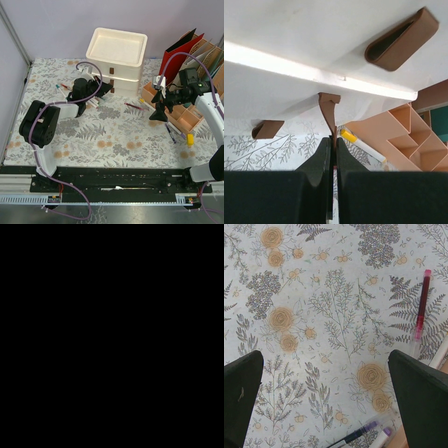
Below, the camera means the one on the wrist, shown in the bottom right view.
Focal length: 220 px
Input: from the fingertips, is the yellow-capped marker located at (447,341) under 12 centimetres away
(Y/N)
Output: N
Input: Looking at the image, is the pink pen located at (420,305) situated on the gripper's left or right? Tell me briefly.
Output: From what I can see, right.
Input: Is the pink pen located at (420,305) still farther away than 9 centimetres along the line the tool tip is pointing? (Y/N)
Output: Y
